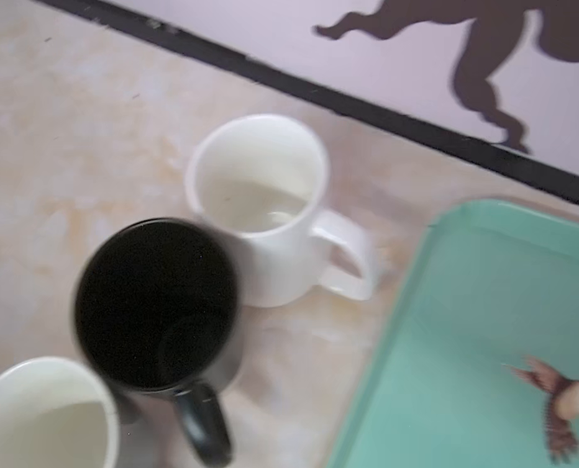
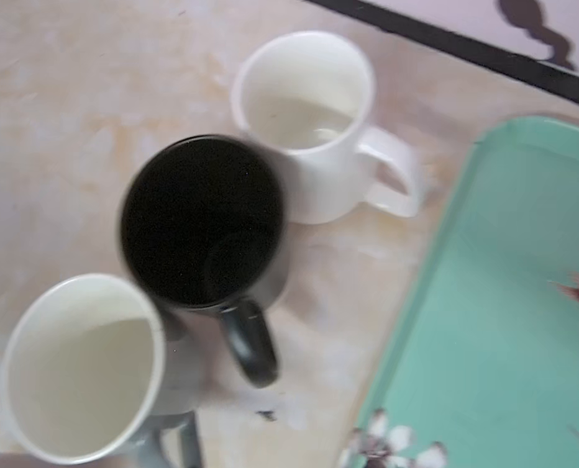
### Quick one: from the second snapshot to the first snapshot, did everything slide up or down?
down

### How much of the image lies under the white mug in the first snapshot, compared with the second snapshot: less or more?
less

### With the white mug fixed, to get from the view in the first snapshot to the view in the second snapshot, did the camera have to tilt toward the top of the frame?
no

